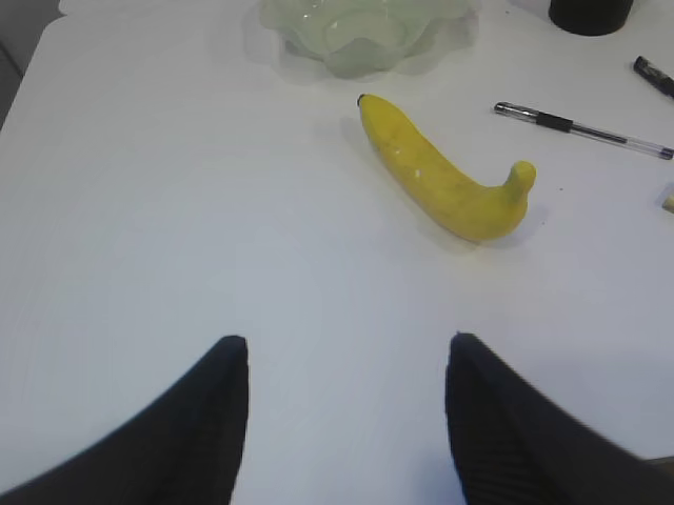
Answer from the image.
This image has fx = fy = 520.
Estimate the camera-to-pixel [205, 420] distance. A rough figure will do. Depth: 9 centimetres.
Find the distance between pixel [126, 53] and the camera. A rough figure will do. It's about 58 centimetres away.
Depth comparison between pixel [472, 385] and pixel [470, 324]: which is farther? The more distant is pixel [470, 324].
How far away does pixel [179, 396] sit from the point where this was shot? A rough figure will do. Estimated at 9 centimetres.
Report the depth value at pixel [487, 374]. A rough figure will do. 10 centimetres.
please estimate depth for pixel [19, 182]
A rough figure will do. Depth: 48 centimetres.
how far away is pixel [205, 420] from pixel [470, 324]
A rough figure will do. Roughly 30 centimetres.
